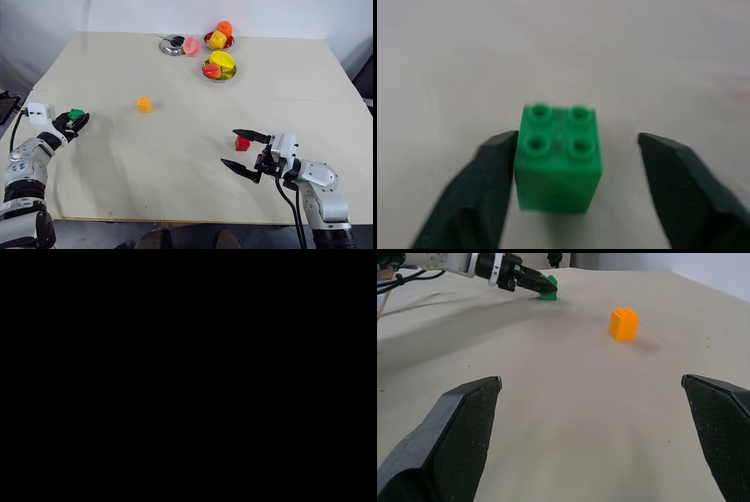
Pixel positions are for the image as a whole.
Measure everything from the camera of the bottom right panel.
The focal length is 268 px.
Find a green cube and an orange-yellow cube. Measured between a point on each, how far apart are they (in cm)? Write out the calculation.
Green cube: pixel (549, 296), depth ~ 52.2 cm
Orange-yellow cube: pixel (623, 323), depth ~ 39.7 cm
Gap across the image ~ 14.4 cm
Depth gap = 52.2 - 39.7 = 12.5 cm
Distance = sqrt(gap across the image**2 + depth gap**2) = sqrt(14.4**2 + 12.5**2) = 19.1 cm
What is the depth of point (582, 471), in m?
0.208
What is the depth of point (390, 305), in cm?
44.1
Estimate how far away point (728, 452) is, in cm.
7.4
